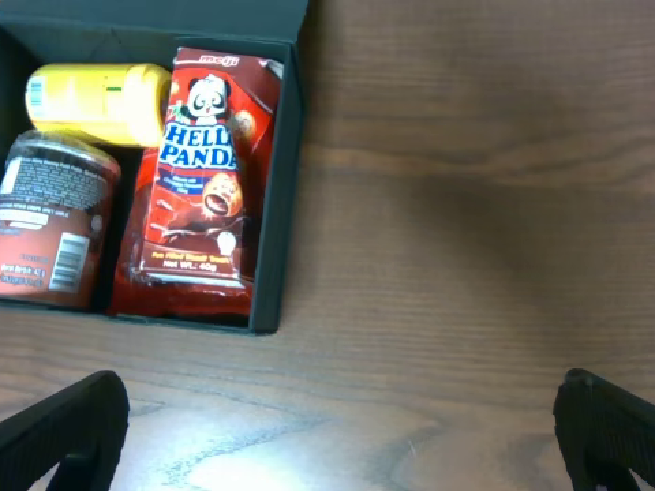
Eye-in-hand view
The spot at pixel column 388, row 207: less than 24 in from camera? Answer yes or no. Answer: Yes
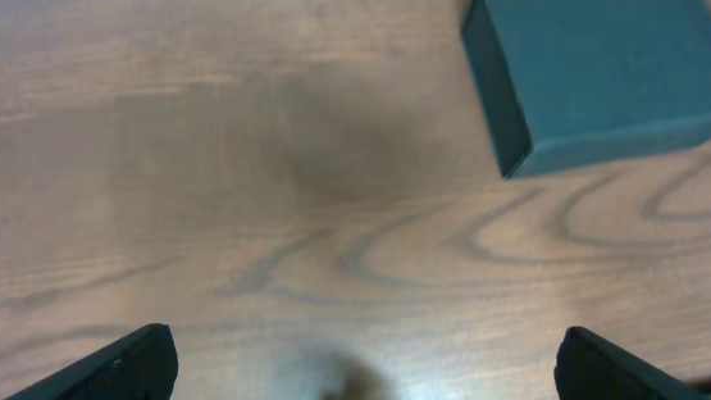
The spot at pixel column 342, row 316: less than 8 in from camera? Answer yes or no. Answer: No
